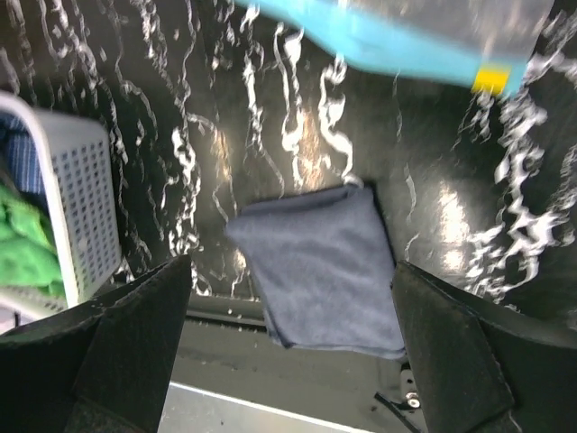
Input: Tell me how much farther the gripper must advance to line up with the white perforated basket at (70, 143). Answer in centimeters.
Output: 19.8 cm
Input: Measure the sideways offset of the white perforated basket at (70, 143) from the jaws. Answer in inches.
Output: left: 8.4 in
